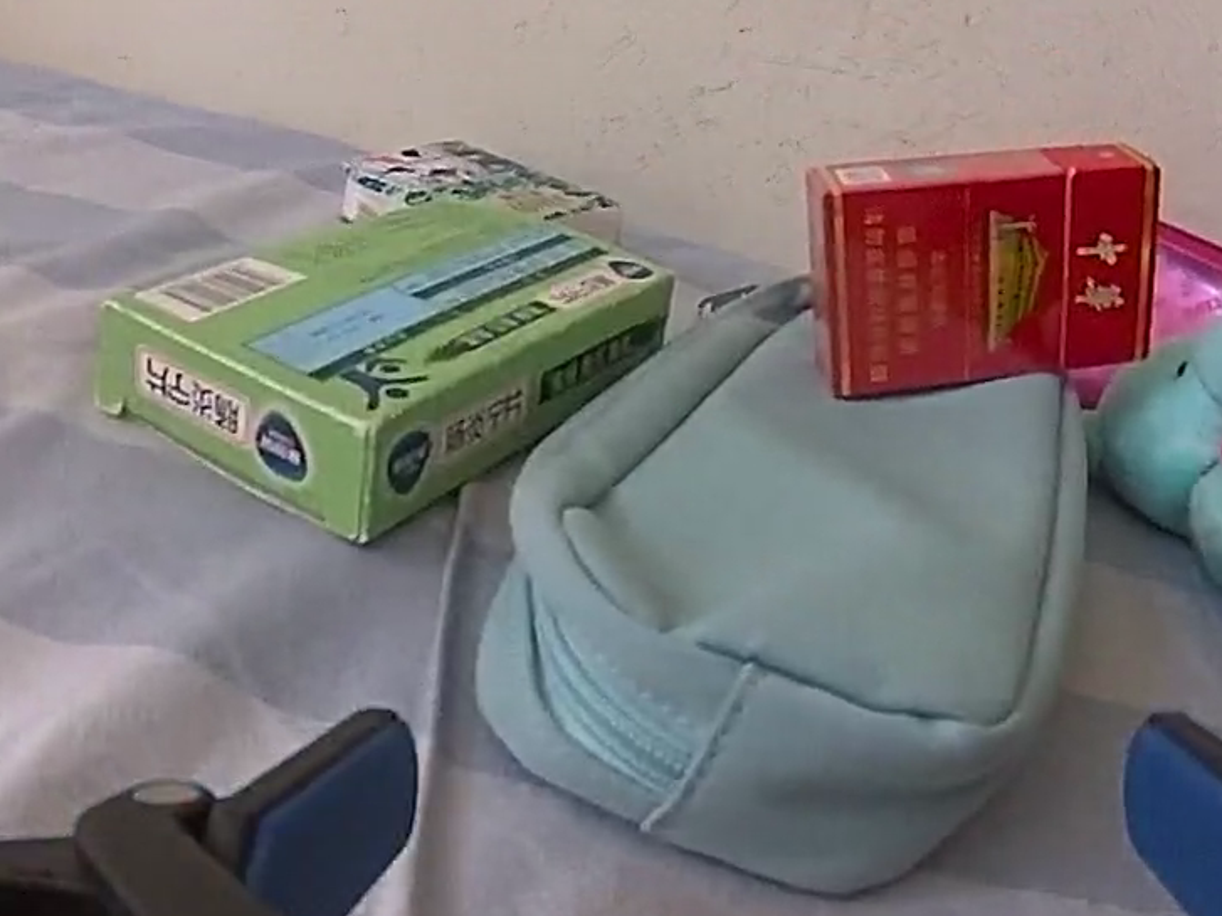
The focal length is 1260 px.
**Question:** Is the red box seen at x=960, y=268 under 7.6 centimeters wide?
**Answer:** yes

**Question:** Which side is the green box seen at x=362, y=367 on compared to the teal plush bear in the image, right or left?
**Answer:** left

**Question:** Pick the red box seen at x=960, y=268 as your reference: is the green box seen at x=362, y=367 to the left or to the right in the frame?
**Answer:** left

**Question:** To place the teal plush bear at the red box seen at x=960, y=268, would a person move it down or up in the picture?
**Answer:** up

